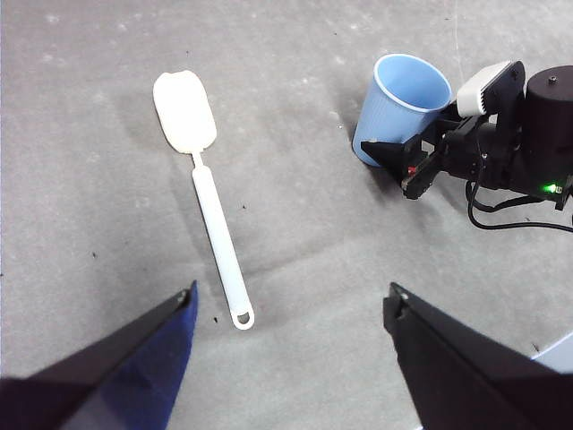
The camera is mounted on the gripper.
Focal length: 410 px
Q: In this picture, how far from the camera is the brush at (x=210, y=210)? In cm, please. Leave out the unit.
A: 38.9
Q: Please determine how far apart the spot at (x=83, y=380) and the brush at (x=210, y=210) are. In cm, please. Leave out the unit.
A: 31.7
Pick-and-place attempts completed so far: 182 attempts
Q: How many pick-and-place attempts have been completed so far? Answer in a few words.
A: 182 attempts
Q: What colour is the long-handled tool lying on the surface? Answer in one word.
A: White
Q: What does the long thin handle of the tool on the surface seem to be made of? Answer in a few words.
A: Smooth plastic
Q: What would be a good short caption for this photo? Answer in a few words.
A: Robot gripper at a blue cup
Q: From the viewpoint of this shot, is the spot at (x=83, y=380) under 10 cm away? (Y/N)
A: Y.
